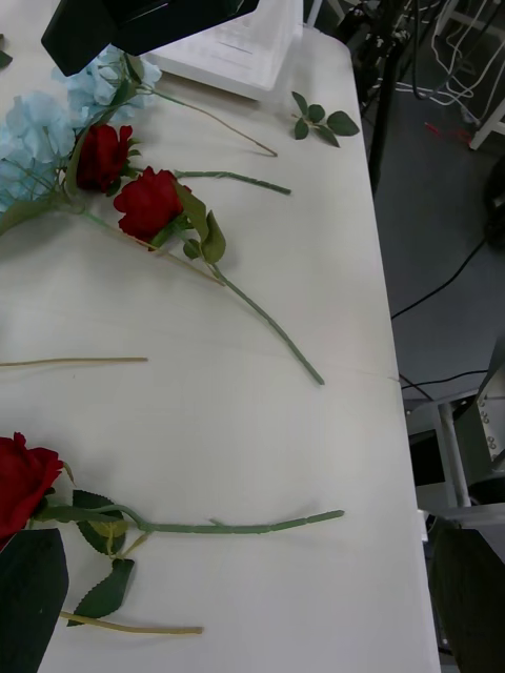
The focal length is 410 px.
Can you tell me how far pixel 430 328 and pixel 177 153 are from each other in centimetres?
135.2

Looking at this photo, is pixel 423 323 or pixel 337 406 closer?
pixel 337 406

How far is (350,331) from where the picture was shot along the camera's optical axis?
498 millimetres

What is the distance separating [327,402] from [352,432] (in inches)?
1.58

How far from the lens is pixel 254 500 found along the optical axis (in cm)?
36.6

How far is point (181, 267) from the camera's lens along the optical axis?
1.571 ft

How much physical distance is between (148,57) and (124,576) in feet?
2.303

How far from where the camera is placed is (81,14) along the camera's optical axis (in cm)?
23.2

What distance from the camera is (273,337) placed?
1.517 ft

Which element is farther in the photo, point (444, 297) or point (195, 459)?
point (444, 297)

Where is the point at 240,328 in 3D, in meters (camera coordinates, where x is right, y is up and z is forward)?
(-0.011, 0.009, 0.456)

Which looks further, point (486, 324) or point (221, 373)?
point (486, 324)

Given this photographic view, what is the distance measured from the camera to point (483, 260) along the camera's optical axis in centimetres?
194.6

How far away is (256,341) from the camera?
45.4cm

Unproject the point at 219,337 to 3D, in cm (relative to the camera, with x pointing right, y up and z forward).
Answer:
(-3.3, 0.0, 44.4)

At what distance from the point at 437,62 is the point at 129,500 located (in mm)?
3819

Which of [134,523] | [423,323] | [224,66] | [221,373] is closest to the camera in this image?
[134,523]

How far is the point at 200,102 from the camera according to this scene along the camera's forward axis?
26.21 inches

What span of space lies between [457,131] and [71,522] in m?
3.031

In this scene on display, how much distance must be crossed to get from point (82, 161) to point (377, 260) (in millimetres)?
397

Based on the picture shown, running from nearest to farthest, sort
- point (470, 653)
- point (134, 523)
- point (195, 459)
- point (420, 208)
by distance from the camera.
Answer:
point (470, 653) → point (134, 523) → point (195, 459) → point (420, 208)

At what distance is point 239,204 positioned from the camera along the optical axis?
1.844ft

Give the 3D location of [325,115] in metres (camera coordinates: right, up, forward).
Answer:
(0.138, 0.407, 0.751)
